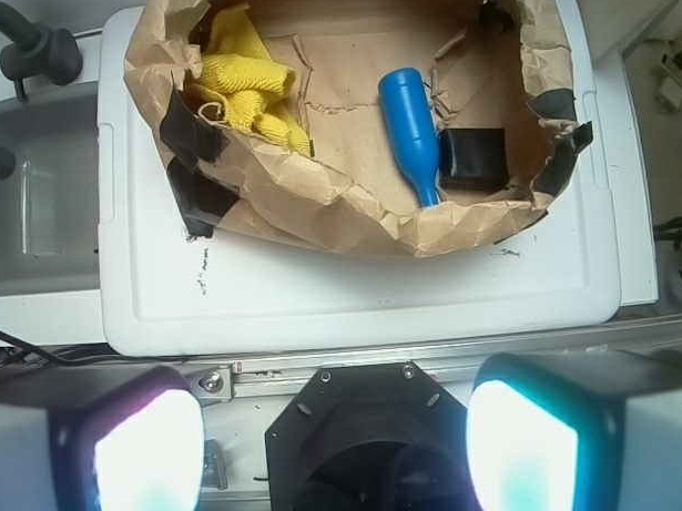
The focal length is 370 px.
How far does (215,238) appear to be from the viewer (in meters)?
0.27

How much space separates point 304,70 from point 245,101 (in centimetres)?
7.0

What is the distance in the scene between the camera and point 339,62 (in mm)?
275

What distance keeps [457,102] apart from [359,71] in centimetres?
7.6

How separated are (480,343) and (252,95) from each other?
0.24 meters

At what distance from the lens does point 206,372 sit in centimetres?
26.8

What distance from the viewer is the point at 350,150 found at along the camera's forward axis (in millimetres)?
269

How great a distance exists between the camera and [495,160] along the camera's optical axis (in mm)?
252

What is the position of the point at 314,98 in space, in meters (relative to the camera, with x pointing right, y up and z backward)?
(-0.020, 0.118, -0.272)

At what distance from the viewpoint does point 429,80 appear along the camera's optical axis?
276mm

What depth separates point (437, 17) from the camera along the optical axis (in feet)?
0.91

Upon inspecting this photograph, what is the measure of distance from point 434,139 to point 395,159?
0.03 meters

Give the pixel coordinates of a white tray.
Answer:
(354, 294)

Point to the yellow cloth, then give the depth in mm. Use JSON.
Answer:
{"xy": [246, 82], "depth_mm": 227}

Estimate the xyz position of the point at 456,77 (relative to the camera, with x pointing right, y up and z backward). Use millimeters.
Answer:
(87, 134, -273)

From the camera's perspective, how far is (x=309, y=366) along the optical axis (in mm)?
271
